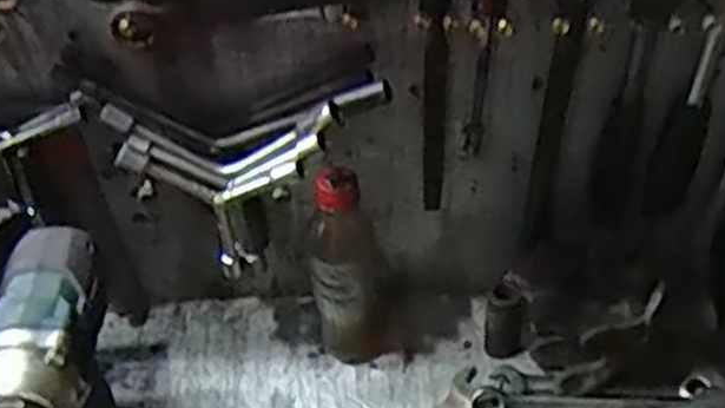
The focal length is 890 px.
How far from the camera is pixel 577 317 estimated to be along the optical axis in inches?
28.30

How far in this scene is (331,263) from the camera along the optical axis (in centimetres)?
67.3

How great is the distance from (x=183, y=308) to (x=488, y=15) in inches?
15.60

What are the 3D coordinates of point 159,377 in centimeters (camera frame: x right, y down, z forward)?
(-17.1, 14.6, 75.0)

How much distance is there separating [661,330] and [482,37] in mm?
332

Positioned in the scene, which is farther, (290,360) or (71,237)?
(290,360)

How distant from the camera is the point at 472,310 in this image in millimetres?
777

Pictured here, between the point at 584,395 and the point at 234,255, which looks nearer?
the point at 234,255

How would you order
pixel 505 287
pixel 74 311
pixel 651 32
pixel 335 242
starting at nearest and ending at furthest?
pixel 74 311 < pixel 651 32 < pixel 335 242 < pixel 505 287

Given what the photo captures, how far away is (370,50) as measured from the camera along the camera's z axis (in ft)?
1.972

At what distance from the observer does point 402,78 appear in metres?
0.622

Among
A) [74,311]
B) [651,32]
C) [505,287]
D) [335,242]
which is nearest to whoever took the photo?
[74,311]

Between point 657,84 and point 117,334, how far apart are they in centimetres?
48.7

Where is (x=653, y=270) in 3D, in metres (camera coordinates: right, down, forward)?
(0.232, 0.053, 0.715)

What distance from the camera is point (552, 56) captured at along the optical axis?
0.609 m

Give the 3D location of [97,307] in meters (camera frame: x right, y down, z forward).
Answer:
(-0.162, 0.063, 0.541)

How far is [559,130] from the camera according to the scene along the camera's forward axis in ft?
2.114

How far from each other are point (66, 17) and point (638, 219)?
0.440 meters

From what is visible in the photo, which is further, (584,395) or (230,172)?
(584,395)

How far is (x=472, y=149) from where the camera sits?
680 millimetres

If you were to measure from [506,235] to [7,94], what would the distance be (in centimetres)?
40.6

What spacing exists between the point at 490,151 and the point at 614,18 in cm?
14.2

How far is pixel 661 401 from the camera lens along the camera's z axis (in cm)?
69.1
